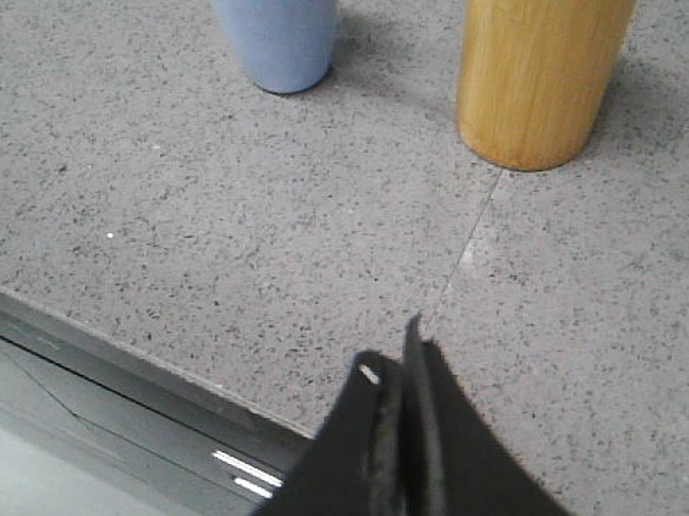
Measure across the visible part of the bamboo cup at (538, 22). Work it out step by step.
True size ≈ 7.5 cm
Endpoints: (466, 16), (624, 31)
Apparent size = √((624 - 466)² + (31 - 16)²) = 159 px
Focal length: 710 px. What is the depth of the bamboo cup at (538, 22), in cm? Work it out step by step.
Depth = focal length · true size / apparent size = 710 · 7.5 / 159 = 33.5 cm
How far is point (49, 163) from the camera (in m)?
0.414
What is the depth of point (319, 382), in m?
0.333
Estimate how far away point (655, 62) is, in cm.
45.3
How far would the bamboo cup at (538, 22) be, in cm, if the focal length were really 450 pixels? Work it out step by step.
Depth = focal length · true size / apparent size = 450 · 7.5 / 159 = 21.2 cm
